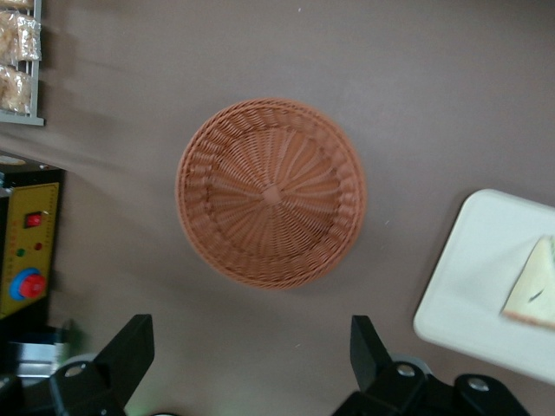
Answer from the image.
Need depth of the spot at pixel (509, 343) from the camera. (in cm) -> Roughly 55.7cm from the viewpoint.
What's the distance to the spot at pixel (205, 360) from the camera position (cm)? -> It's roughly 64.7cm from the lens.
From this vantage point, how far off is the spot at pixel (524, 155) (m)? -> 0.506m.
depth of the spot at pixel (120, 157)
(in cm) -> About 59.6cm from the camera.
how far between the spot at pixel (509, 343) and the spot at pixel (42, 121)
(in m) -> The distance is about 0.890m.
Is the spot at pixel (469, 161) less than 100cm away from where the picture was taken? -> Yes.
